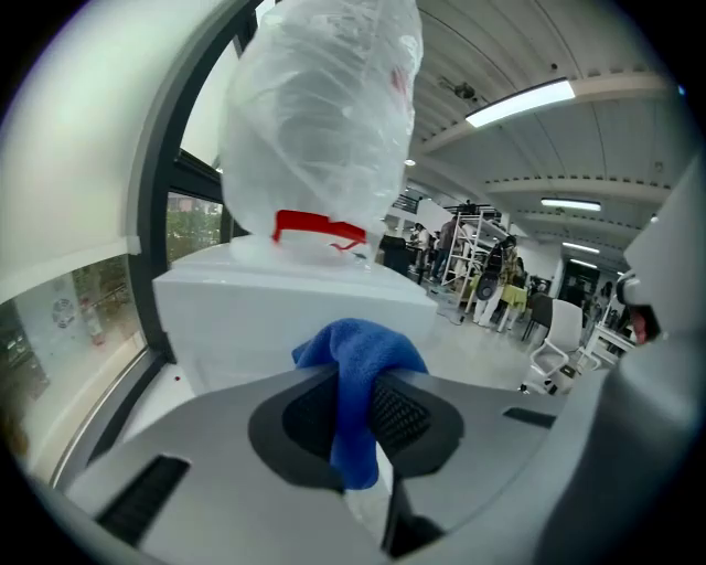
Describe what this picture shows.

A gripper holds a blue cloth in front of a white box-like object with a plastic bag on top, in a bright workspace with large windows, chairs and equipment in the background.

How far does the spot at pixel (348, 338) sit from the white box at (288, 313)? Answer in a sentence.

The distance of the white box at (288, 313) from the spot at pixel (348, 338) is about 0.054 metres.

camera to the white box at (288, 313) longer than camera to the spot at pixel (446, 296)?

No

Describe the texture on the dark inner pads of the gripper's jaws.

The dark pads have a bumpy, grid-like texture.

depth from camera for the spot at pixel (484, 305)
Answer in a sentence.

The distance between the lens and the spot at pixel (484, 305) is 2.310 metres.

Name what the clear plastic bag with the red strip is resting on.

A white box-like object

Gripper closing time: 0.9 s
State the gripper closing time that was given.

The gripper closing time is 0.9 s.

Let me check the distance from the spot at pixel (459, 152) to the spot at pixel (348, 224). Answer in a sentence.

Measured in 3D, the distance from the spot at pixel (459, 152) to the spot at pixel (348, 224) is 3.580 metres.

